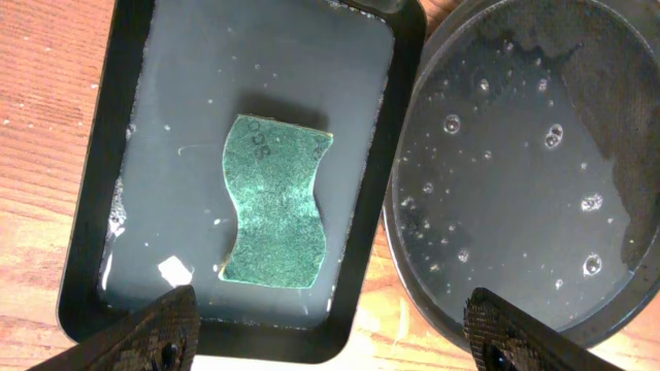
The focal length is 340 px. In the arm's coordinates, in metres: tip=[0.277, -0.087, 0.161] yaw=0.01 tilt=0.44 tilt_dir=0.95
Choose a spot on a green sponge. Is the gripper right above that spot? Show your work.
Green sponge: at (273, 201)
Where the gripper would land: (277, 213)
Gap right in the image ≈ -0.002 m
Gap up in the image ≈ 0.008 m
Image right, in the arm's axes = (cos(yaw), sin(yaw)) = (cos(0.01), sin(0.01)) = (1.000, 0.010)
Image up, in the arm's axes = (-sin(yaw), cos(yaw)) = (-0.010, 1.000)
Move = gap right × image right + gap up × image up = -0.002 × (1.000, 0.010) + 0.008 × (-0.010, 1.000) = (-0.002, 0.008) m
Goal = tip + move = (0.277, -0.087) + (-0.002, 0.008) = (0.275, -0.079) m
Distance to move = √((-0.002)² + 0.008²) = 0.008 m
Lined up (within 0.02 m)? 0.008 < 0.02, so yes
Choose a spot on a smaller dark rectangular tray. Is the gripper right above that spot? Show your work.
Smaller dark rectangular tray: at (155, 93)
Where the gripper would land: (277, 213)
Gap right in the image ≈ -0.079 m
Gap up in the image ≈ 0.081 m
Image right, in the arm's axes = (cos(yaw), sin(yaw)) = (cos(0.01), sin(0.01)) = (1.000, 0.010)
Image up, in the arm's axes = (-sin(yaw), cos(yaw)) = (-0.010, 1.000)
Move = gap right × image right + gap up × image up = -0.079 × (1.000, 0.010) + 0.081 × (-0.010, 1.000) = (-0.080, 0.080) m
Goal = tip + move = (0.277, -0.087) + (-0.080, 0.080) = (0.197, -0.007) m
Distance to move = √((-0.080)² + 0.080²) = 0.113 m
Lined up (within 0.02 m)? 0.113 ≥ 0.02, so no
